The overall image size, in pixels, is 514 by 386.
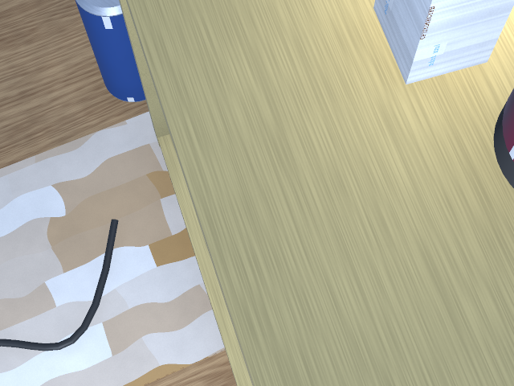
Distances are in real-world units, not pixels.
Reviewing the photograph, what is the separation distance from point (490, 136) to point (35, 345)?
0.395 metres

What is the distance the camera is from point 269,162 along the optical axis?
1.193 ft

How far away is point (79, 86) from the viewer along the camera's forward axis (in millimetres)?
715

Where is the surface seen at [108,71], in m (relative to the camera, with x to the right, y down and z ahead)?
(-0.117, -0.096, 0.665)

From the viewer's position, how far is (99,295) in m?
0.638

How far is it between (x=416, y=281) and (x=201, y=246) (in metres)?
0.316

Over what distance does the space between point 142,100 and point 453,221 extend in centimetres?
40.3

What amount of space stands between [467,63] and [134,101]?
38.2 cm

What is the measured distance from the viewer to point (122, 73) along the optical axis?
2.167 ft

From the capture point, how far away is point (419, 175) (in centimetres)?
36.1

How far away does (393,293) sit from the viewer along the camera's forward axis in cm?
34.1

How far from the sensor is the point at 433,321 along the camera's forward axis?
1.104 feet

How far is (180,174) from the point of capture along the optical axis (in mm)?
663

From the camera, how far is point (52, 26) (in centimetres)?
73.8

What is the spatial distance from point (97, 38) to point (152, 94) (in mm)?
60

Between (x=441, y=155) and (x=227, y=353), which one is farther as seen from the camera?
(x=227, y=353)

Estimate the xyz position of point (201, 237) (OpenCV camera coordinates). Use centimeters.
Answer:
(-4.3, 3.4, 64.3)

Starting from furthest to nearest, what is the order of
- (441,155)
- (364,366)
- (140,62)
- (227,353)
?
1. (227,353)
2. (140,62)
3. (441,155)
4. (364,366)

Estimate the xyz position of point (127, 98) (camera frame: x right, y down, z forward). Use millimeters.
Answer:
(-108, -79, 698)

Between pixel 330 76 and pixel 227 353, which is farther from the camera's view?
pixel 227 353

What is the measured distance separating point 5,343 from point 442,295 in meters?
0.393

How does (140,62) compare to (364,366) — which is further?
(140,62)

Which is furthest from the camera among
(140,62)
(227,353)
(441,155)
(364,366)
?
(227,353)
